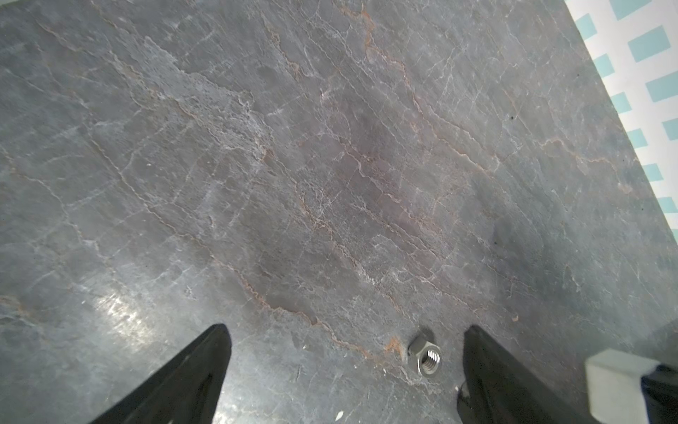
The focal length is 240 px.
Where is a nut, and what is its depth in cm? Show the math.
Position in the image: (424, 355)
Edges: (409, 346), (439, 368)
Apparent span = sqrt((439 - 409)**2 + (368 - 346)**2) = 37 px
Real span ~ 2.9 cm
Depth = focal length * real span / apparent span = 240 * 2.9 / 37 = 18.8 cm
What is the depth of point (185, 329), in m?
0.14
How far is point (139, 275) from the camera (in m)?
0.14
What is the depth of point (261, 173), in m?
0.16
